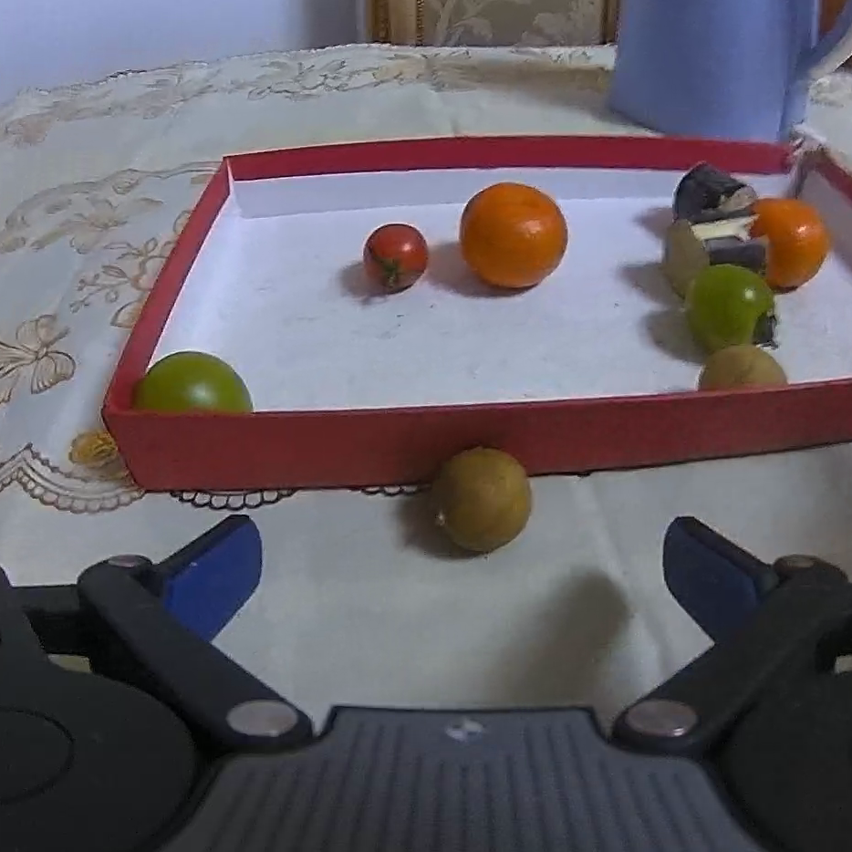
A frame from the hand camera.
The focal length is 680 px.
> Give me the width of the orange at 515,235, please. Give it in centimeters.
4.2
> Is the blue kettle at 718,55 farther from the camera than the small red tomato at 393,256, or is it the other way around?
blue kettle
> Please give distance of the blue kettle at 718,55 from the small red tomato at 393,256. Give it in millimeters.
283
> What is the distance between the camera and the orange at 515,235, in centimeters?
25.5
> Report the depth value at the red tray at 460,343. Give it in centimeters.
24.7
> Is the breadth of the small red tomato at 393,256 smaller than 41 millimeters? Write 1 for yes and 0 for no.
1
